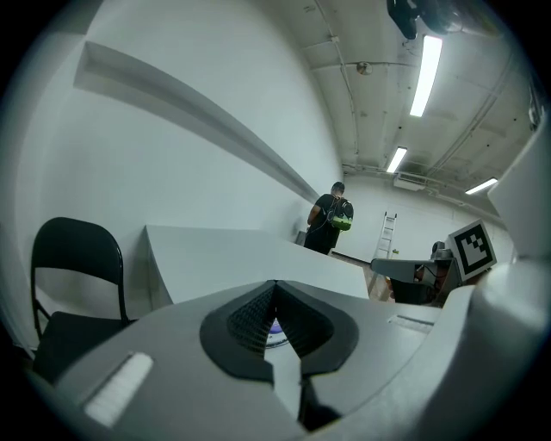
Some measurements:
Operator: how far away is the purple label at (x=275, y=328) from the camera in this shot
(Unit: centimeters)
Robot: about 19.0 centimeters
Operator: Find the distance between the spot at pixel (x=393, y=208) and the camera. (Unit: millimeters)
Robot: about 3341 millimeters
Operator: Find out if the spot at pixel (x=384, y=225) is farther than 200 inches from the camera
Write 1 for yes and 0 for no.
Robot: 0
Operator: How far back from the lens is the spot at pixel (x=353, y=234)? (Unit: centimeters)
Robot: about 388.5 centimeters
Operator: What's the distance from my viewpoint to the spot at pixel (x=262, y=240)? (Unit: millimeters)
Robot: about 916 millimeters
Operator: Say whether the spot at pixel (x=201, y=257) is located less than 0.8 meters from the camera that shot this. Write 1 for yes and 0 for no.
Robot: 1
